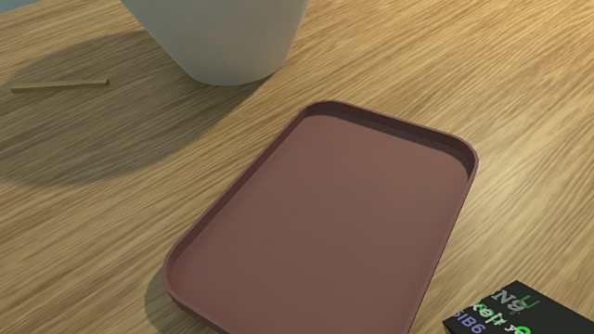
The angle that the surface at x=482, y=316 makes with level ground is 29°.
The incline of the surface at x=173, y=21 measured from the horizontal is 69°.
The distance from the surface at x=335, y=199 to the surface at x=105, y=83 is 324 mm.
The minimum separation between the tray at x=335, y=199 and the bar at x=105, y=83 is 241 mm.
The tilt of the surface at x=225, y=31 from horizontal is 68°.
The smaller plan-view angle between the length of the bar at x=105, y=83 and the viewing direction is 87°.
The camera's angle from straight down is 45°.
